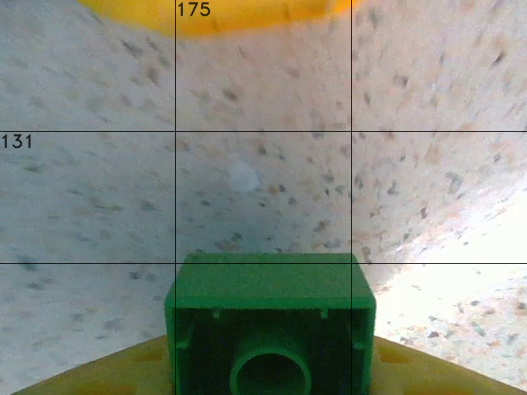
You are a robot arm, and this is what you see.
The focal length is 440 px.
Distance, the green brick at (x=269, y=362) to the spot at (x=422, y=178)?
Roughly 56 mm

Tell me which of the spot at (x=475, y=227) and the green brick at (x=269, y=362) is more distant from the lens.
The spot at (x=475, y=227)

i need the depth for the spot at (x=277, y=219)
Roughly 111 mm

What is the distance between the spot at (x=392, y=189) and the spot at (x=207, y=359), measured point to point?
Roughly 58 mm

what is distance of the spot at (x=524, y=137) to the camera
Roughly 102 mm

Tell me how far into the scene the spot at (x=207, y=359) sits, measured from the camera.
Roughly 85 mm

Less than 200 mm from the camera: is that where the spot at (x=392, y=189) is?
Yes

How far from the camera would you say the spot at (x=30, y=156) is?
Roughly 111 mm

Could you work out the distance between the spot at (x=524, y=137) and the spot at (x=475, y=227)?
Roughly 24 mm

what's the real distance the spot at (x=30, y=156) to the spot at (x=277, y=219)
Roughly 64 mm

